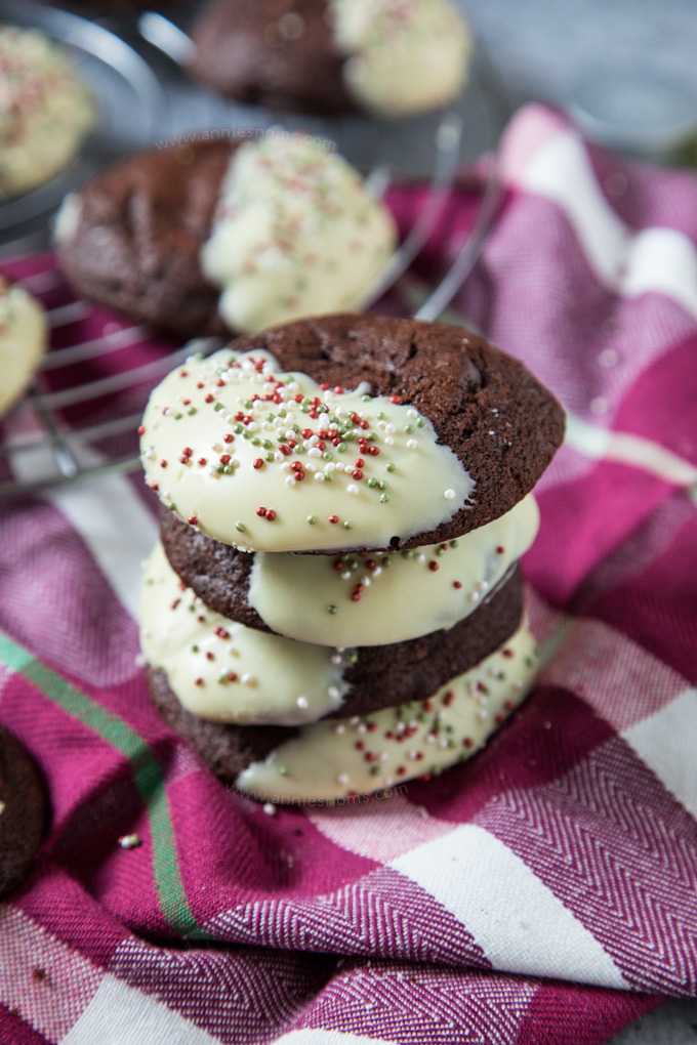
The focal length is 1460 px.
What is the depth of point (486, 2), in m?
0.476
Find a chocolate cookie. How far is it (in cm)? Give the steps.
Location: (395, 380)
Edges: (145, 456), (561, 418)
Apparent size = sqrt((561 - 145)^2 + (456 - 418)^2) = 418 px
True size ≈ 6.6 cm
Distance = focal length * true size / apparent size = 1460 * 6.6 / 418 = 23.1 cm
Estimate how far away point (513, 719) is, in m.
0.269
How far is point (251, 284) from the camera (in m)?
0.326
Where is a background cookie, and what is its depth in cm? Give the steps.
Location: (149, 236)
Edges: (127, 315), (169, 150)
Apparent size = sqrt((169 - 127)^2 + (315 - 150)^2) = 170 px
True size ≈ 3.9 cm
Distance = focal length * true size / apparent size = 1460 * 3.9 / 170 = 33.5 cm
